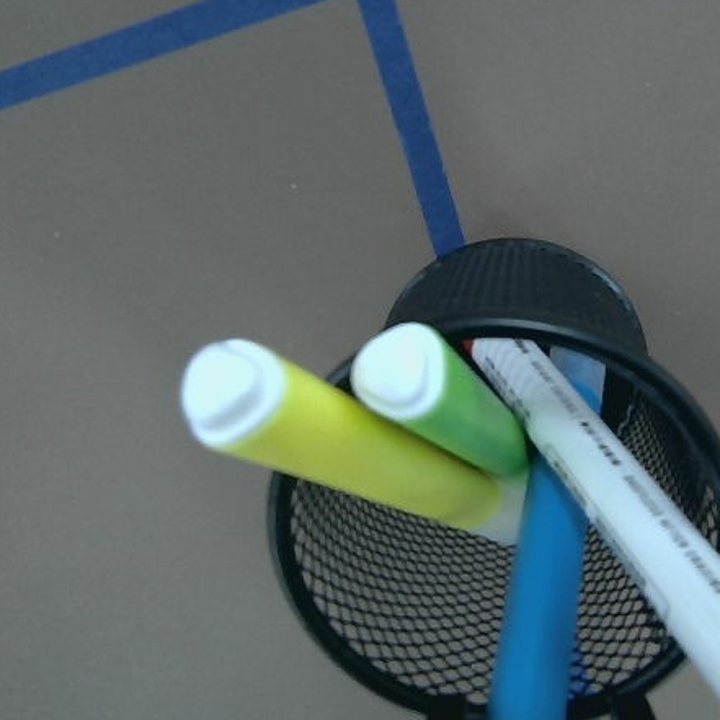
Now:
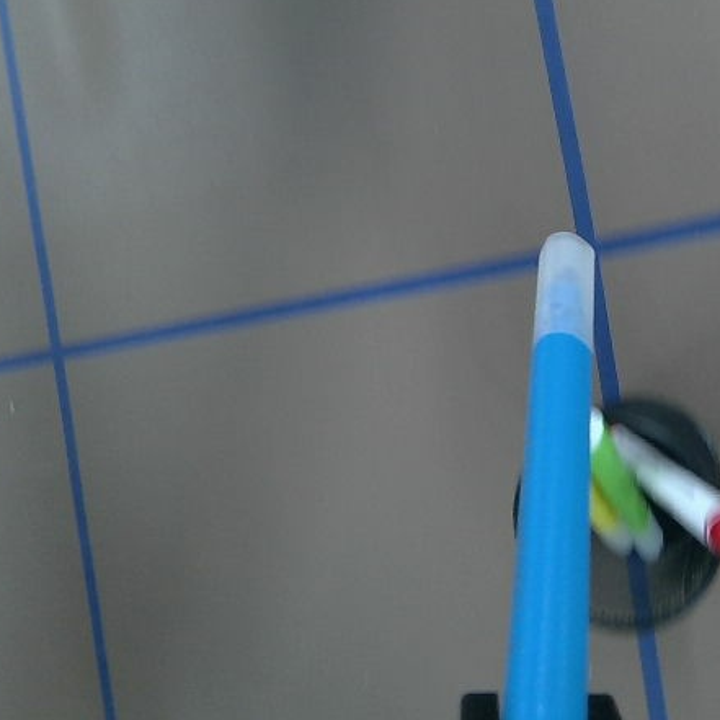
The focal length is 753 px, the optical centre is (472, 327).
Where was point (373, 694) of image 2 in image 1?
out of view
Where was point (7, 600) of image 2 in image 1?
out of view
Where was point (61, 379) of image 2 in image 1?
out of view
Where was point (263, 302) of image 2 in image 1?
out of view
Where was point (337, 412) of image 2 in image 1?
out of view
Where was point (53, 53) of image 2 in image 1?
out of view
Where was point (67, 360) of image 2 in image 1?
out of view
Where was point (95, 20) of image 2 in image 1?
out of view
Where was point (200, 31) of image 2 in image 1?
out of view
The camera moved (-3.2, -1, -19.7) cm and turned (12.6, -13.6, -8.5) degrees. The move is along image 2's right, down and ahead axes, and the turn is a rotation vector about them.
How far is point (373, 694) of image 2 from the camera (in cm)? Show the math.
Match in image 1: out of view, so can't triangulate
Estimated depth ≈ 47.7 cm
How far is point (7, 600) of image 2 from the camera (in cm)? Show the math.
Match in image 1: out of view, so can't triangulate
Estimated depth ≈ 58.6 cm
